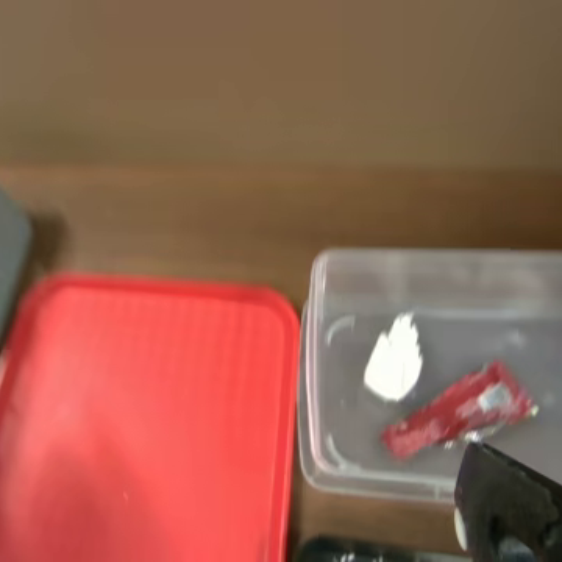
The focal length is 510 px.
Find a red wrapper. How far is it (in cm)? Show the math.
Position in the image: (484, 400)
Opposite edges: (391, 448), (518, 385)
Size in the image = √((518 - 391)² + (448 - 385)²) = 142 px
Actual size ≈ 13.1 cm
Distance from the camera = focal length × actual size / size in the image = 510 × 13.1 / 142 = 47.0 cm
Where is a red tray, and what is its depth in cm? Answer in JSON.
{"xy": [133, 462], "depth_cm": 47.1}
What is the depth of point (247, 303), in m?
0.534
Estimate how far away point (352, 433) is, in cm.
45.9
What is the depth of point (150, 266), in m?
0.574
